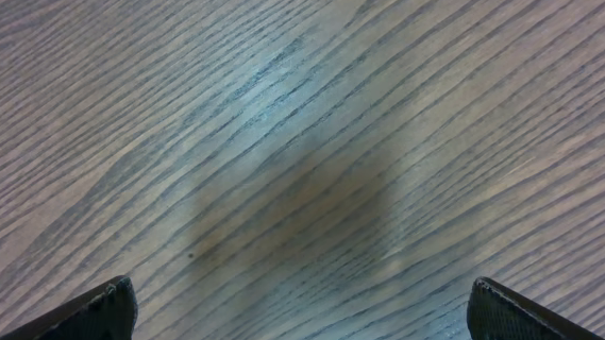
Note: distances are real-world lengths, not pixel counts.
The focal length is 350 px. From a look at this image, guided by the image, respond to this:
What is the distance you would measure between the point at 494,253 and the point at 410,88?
9.6 centimetres

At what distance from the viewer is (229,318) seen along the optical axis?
181 mm

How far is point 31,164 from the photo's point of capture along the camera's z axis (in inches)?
6.93

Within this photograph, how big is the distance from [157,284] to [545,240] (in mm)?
204

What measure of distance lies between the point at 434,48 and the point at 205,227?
14.8 centimetres

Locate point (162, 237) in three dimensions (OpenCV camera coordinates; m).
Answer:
(-0.073, 0.035, 0.179)

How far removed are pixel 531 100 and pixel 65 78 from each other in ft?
0.777

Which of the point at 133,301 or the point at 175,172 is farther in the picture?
the point at 175,172

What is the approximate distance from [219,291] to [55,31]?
0.157 metres

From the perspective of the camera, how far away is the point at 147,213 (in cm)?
17.8

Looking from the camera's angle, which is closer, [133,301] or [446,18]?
[133,301]

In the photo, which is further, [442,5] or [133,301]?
[442,5]

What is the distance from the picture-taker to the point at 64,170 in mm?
176

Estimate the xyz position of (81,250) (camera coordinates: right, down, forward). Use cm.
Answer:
(-11.6, 4.2, 17.9)

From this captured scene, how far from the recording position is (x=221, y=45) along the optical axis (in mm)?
172

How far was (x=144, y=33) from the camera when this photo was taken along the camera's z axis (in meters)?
0.172

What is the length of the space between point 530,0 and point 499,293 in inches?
6.27

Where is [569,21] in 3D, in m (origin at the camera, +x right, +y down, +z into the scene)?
(0.133, -0.074, 0.171)

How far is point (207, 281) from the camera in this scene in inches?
7.09

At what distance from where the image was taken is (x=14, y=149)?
0.175m

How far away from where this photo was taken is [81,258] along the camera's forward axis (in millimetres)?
179
